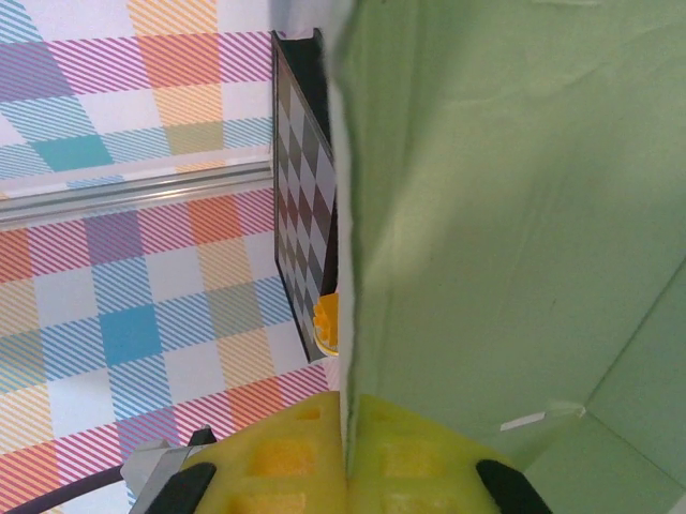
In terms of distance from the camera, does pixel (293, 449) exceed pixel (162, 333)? no
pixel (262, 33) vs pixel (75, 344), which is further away pixel (75, 344)
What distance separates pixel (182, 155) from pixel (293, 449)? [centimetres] about 71.4cm
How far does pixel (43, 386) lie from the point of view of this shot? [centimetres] about 65.7cm
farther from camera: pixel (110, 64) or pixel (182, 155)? pixel (182, 155)
